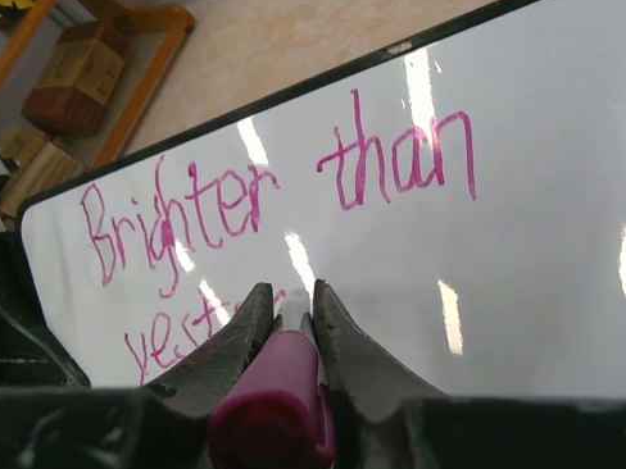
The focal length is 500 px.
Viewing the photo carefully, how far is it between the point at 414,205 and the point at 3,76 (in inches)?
20.97

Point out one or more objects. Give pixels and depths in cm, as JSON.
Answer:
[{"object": "whiteboard", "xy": [566, 236], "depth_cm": 17.9}, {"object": "pink marker", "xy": [271, 414], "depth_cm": 6.7}]

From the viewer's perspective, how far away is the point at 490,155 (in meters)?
0.187

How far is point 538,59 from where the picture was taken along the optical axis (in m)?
0.174

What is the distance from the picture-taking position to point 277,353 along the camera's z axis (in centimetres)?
8.9

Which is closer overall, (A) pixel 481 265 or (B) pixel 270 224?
(A) pixel 481 265

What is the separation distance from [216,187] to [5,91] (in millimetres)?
647

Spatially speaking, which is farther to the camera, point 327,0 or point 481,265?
point 327,0

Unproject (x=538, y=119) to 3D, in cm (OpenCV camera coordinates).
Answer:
(8.0, -4.1, 17.8)

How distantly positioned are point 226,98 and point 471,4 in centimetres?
28.0

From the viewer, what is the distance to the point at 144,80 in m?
0.650

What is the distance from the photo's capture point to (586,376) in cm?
18.2

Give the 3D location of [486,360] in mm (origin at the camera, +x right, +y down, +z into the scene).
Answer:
(68, 50, 198)

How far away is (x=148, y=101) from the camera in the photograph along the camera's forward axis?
0.663m

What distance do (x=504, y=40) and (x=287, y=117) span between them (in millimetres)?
94

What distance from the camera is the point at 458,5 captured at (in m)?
0.462

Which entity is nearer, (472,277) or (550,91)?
(550,91)

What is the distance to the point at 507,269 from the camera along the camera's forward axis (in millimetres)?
190
